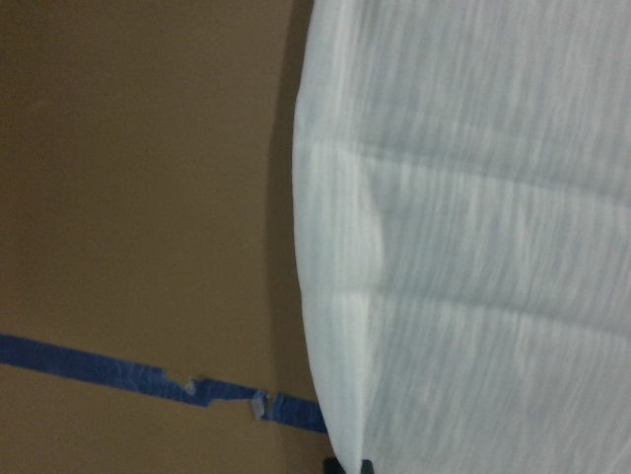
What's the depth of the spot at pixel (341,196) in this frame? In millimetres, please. 142mm
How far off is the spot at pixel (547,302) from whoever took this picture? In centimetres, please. 15.1cm
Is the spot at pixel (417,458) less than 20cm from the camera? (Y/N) Y
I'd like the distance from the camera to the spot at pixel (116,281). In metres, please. 0.144m
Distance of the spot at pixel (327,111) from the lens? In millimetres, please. 140mm
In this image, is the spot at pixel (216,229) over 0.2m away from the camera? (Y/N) N
